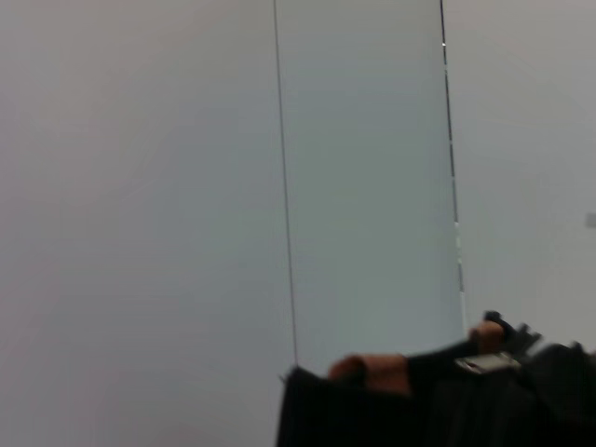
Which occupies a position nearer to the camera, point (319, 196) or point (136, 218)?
point (136, 218)

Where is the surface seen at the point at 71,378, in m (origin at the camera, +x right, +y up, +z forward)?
(-0.158, -0.110, 0.411)

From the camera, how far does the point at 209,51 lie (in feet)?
1.738

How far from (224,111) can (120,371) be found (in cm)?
25.2

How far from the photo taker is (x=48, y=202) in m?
0.407

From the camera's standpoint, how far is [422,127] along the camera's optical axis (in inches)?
32.71

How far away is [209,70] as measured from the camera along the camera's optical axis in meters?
0.528

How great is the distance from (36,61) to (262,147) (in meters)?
0.228

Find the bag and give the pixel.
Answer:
(391, 410)

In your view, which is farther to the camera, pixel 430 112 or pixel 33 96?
pixel 430 112

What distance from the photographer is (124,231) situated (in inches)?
17.73

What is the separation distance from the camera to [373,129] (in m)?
0.731

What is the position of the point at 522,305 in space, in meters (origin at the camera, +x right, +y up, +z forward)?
(0.337, -0.117, 0.835)

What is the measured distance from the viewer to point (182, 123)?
500 mm

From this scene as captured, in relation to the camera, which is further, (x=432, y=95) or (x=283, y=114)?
(x=432, y=95)

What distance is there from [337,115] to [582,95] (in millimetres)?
366

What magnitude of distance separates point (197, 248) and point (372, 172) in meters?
0.300

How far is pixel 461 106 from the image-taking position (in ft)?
2.919
